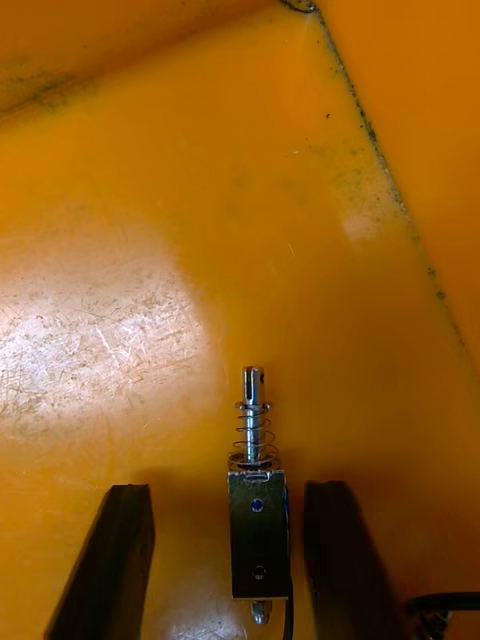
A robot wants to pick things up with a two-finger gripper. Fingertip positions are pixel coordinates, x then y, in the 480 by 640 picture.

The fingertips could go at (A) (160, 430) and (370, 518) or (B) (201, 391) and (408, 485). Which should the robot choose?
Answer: A

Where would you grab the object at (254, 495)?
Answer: [[187, 472], [326, 469]]

